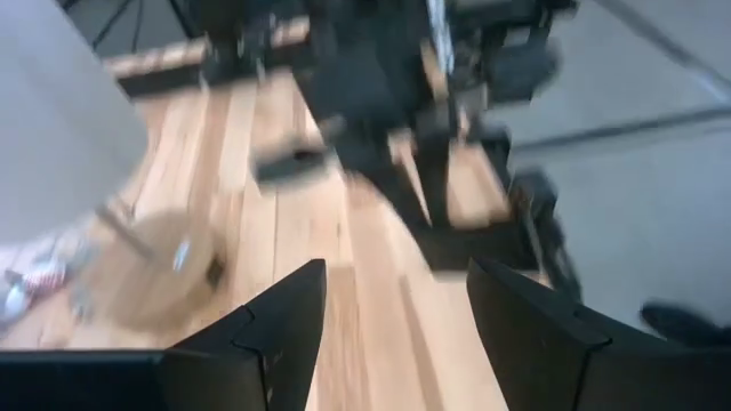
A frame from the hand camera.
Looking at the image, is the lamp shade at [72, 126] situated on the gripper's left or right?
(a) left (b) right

a

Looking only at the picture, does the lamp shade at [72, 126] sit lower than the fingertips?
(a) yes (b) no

b

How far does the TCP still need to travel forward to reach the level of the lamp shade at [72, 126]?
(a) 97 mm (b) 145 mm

b

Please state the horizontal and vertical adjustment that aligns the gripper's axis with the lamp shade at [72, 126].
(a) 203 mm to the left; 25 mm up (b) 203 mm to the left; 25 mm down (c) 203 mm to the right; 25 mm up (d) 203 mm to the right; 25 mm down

a

